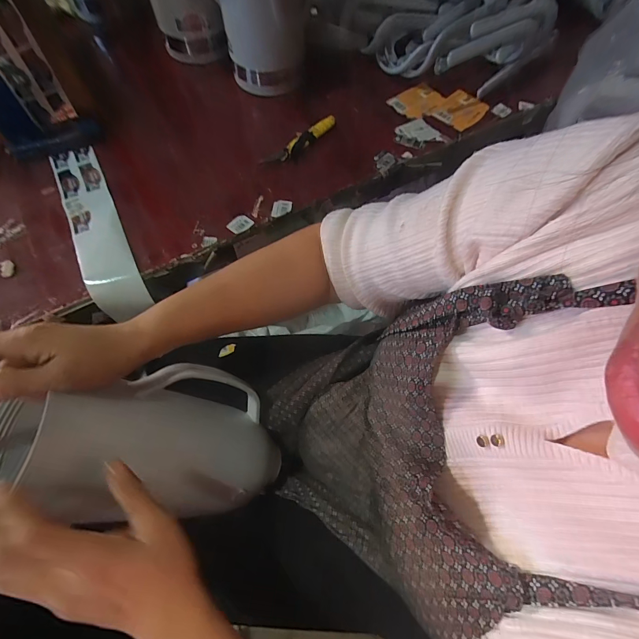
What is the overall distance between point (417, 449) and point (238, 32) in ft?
2.599

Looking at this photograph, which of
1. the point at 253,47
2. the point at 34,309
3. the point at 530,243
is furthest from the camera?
the point at 253,47

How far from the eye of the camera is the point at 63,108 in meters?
0.572

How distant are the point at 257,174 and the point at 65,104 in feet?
1.152

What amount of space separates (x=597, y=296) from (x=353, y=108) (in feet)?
1.872

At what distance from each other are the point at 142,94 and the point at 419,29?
1.819 ft

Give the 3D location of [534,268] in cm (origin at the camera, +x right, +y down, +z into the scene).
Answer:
(13.1, -3.1, 20.8)

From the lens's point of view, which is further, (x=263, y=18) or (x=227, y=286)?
(x=263, y=18)

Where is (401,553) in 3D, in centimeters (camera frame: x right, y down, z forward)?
(6.6, 18.9, 27.5)

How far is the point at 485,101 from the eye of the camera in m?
0.644

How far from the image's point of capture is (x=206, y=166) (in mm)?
581

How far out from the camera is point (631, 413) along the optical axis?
7.9 centimetres

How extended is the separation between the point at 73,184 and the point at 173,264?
0.226m

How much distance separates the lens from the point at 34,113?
0.556 m

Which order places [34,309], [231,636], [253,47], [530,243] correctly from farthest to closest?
[253,47]
[34,309]
[231,636]
[530,243]

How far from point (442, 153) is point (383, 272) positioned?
1.329 ft

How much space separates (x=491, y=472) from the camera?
238mm

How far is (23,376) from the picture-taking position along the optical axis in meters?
0.253

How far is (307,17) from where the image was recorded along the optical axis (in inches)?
26.90

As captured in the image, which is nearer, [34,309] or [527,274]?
[527,274]

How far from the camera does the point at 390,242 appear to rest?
300mm

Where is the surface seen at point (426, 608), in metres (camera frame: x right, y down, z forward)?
(0.081, 0.219, 0.258)

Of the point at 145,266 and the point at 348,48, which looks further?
the point at 348,48
